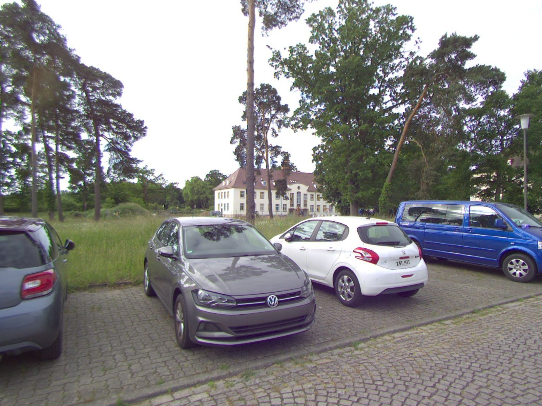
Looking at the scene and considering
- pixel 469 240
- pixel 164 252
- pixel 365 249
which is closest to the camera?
pixel 164 252

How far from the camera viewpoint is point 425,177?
35.0 m

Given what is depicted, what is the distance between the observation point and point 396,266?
5647mm

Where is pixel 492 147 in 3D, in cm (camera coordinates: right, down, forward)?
(2607, -626, 3872)

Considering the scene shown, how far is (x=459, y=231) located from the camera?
9.21 meters

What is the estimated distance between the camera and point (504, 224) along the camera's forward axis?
328 inches

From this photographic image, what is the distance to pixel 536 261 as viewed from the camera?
7.68 metres

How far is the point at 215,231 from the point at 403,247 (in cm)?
323

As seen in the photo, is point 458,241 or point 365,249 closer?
point 365,249

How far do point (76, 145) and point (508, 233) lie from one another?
47904 mm

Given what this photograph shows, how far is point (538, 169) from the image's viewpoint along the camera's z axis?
4296 centimetres

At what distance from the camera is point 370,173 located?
4362 cm

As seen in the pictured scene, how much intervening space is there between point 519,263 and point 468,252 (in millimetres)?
1180

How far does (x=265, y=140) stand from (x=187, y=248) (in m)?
50.1

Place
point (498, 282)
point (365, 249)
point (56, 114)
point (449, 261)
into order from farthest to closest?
point (56, 114) → point (449, 261) → point (498, 282) → point (365, 249)

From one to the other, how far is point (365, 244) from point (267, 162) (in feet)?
157

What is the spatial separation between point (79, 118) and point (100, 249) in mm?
40792

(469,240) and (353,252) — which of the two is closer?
(353,252)

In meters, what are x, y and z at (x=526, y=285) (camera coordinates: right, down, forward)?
(5.63, 1.75, 7.23)

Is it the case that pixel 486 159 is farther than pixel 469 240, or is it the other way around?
pixel 486 159

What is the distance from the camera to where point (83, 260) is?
8.22 metres

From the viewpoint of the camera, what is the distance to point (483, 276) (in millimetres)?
8141

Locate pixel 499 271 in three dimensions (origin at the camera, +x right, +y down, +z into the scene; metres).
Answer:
(6.21, 1.78, 8.91)
